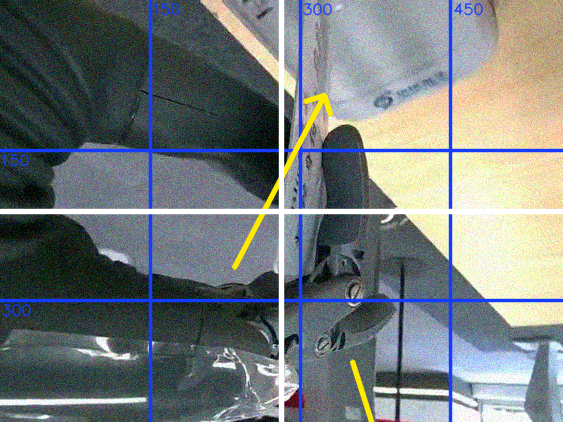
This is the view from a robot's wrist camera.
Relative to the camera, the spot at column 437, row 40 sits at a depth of 145 millimetres.
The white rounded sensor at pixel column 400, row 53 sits 153 millimetres from the camera.
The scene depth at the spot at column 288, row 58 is 166 millimetres.
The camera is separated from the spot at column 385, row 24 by 144 millimetres.
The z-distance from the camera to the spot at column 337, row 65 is 164 millimetres.
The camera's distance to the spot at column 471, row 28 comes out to 139 millimetres.
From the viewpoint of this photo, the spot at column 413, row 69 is 159 millimetres away.
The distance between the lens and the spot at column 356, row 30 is 148 millimetres.
